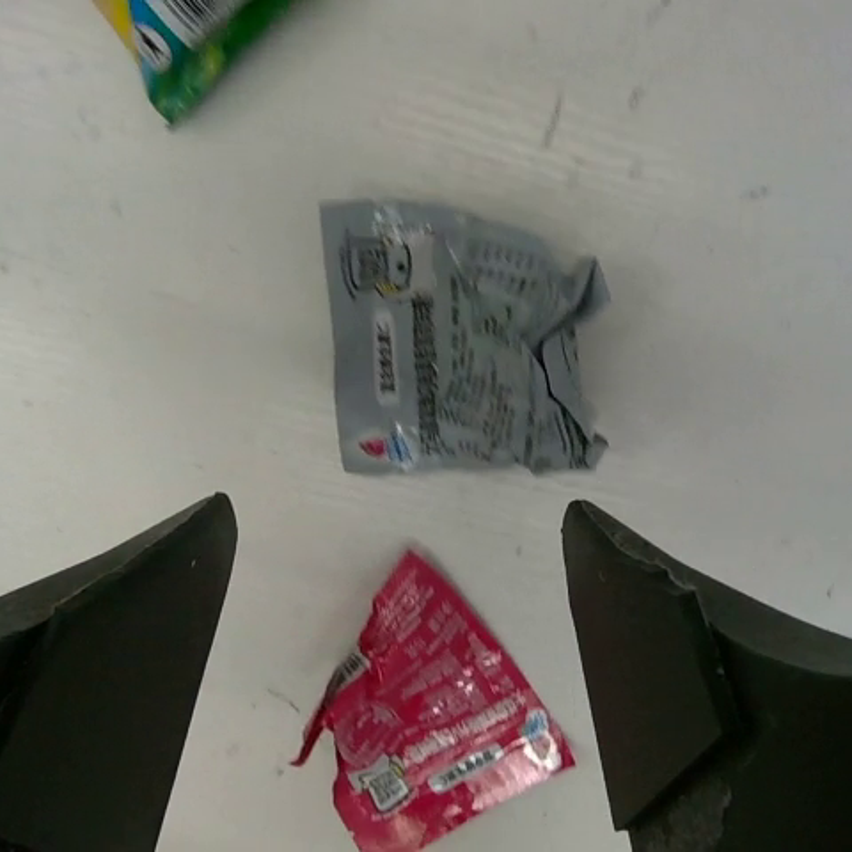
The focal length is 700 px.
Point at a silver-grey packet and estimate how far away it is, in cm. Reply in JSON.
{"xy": [455, 309], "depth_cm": 20.5}
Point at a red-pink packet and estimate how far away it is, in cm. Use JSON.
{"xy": [444, 732], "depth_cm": 25.7}
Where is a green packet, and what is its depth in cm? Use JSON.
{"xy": [183, 43], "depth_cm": 19.1}
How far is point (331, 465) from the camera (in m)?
0.243
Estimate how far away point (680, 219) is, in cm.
20.6
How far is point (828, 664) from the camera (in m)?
0.063
